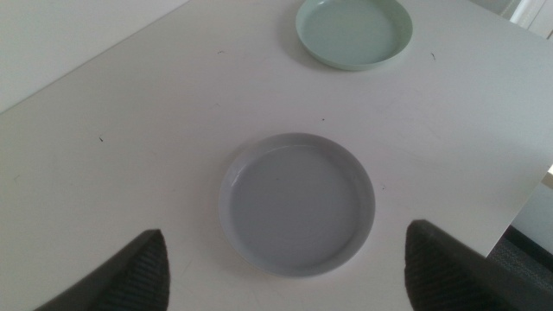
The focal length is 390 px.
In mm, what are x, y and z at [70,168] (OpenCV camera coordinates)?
(-276, 18, 528)

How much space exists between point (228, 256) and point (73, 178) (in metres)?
0.24

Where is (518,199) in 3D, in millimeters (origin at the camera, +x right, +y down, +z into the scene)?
(303, 55, 493)

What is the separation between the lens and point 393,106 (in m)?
0.58

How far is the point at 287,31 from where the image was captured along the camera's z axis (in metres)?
0.71

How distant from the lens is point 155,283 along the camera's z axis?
0.11 metres

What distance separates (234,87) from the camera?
63.3 centimetres

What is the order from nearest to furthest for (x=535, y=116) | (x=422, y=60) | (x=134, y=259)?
(x=134, y=259) → (x=535, y=116) → (x=422, y=60)

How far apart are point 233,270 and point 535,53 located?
1.924 feet

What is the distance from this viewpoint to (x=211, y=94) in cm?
62.6

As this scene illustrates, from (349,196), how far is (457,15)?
1.396 ft

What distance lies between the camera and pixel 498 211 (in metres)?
0.48

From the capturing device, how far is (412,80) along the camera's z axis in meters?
0.61

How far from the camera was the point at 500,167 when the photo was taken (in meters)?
0.52

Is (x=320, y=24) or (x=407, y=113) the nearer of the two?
(x=407, y=113)

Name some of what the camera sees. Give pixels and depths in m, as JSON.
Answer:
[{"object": "grey-blue bowl", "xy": [296, 201], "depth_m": 0.492}, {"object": "mint green bowl", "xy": [353, 32], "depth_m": 0.687}]

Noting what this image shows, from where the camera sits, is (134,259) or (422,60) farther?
(422,60)

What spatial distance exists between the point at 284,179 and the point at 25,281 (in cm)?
32.1
